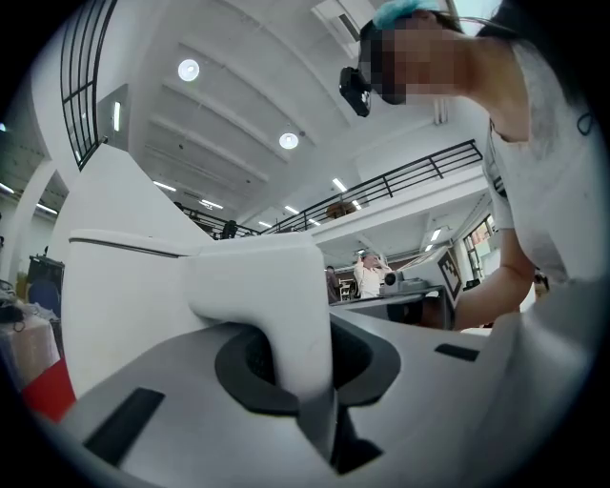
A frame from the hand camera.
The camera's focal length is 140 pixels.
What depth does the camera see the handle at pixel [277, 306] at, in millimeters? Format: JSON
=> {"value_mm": 72}
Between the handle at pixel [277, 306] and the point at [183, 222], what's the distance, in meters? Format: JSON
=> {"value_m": 3.542}
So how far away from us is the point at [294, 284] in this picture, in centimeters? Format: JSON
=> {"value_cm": 7.3}
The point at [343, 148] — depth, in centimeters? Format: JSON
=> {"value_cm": 382.1}
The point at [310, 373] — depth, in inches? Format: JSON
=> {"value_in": 2.6}
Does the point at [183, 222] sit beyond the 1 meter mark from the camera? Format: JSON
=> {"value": true}
